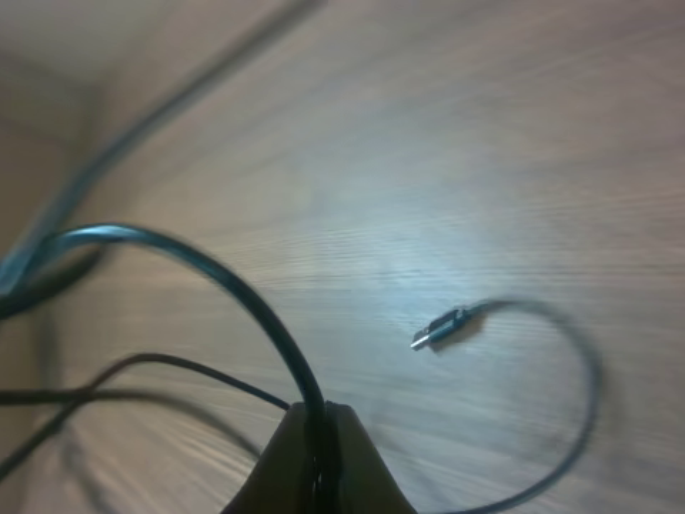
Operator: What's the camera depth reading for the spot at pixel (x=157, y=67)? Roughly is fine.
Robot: I'd estimate 634 mm.
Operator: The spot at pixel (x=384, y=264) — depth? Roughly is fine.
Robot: I'd estimate 288 mm.
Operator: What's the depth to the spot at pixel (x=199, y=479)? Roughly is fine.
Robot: 389 mm, roughly.
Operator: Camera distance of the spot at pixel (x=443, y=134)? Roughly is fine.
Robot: I'd say 274 mm.
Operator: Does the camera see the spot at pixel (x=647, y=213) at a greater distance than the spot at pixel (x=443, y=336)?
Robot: No.
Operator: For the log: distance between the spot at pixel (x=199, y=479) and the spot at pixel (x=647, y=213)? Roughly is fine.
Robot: Around 377 mm.
